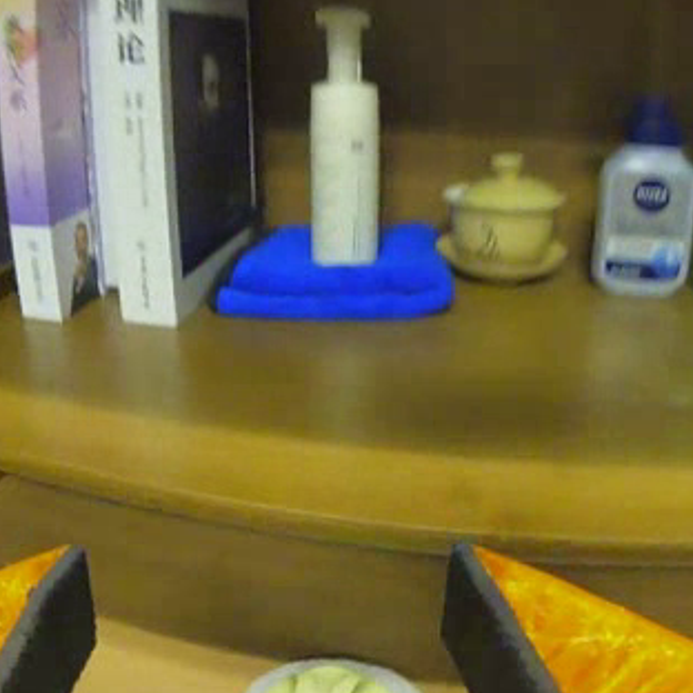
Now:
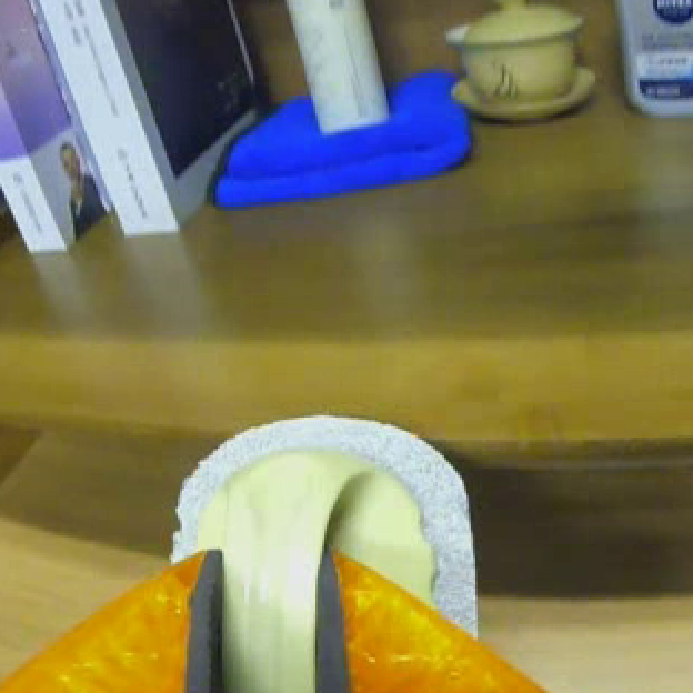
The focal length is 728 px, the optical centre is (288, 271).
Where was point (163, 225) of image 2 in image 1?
[162, 318]
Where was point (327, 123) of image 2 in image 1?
[322, 254]
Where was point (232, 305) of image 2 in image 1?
[212, 399]
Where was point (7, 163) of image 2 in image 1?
[28, 228]
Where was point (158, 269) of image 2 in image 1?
[147, 357]
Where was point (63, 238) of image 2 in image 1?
[60, 310]
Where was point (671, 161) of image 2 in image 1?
[621, 332]
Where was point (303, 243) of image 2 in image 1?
[290, 354]
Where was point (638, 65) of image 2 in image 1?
[608, 246]
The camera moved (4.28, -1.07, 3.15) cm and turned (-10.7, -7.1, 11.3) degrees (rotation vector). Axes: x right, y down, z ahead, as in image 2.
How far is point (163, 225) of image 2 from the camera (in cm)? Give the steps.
In image 1: (162, 318)
Lens distortion: too large to triangulate
Depth: about 38.7 cm
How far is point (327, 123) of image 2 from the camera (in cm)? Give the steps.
In image 1: (322, 254)
Lens distortion: too large to triangulate
Depth: about 42.2 cm
